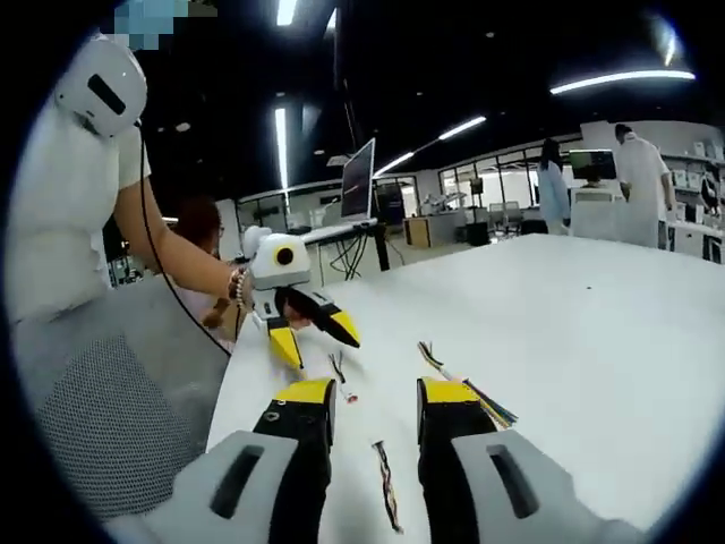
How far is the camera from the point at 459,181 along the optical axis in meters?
5.696

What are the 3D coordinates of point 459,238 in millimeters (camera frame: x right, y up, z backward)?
(2026, 854, -5198)

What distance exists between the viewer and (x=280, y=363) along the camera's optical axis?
29.5 centimetres

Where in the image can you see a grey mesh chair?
(102, 419)

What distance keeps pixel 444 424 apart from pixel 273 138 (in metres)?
4.440

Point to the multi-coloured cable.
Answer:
(489, 406)

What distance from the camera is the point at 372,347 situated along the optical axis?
305 millimetres

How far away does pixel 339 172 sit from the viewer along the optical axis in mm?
5610

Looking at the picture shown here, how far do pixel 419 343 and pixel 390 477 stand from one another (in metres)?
0.186

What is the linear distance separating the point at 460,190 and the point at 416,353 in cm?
634.4

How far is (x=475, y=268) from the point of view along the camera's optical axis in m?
0.578

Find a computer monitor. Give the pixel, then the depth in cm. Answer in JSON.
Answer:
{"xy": [357, 181], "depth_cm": 73.8}

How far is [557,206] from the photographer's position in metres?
1.822

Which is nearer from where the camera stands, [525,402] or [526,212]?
[525,402]

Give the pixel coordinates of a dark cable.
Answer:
[385, 490]

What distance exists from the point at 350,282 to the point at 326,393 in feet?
1.832

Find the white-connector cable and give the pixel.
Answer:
(341, 376)

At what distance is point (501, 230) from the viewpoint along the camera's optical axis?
4761 millimetres

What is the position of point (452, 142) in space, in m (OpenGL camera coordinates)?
(2.098, 3.436, -5.231)

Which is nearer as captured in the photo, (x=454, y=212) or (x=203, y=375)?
(x=203, y=375)

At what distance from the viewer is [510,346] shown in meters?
0.237
